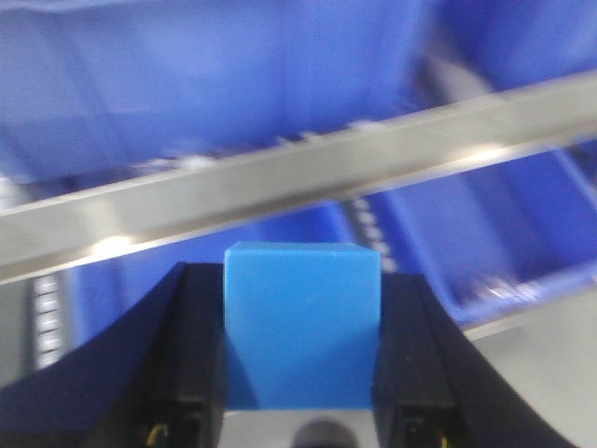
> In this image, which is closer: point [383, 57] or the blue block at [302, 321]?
the blue block at [302, 321]
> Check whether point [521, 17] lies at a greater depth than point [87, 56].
yes
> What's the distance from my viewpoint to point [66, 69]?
31.0 centimetres
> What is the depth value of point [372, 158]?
42.9 centimetres
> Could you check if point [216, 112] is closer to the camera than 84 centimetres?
yes
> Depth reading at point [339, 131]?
44.3 centimetres
